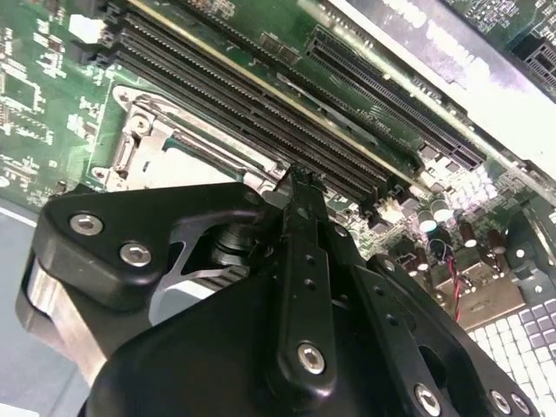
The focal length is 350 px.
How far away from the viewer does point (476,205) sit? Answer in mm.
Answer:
That's 173 millimetres.
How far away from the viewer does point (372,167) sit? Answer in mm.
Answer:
That's 163 millimetres.
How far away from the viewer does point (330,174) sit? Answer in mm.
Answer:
That's 169 millimetres.
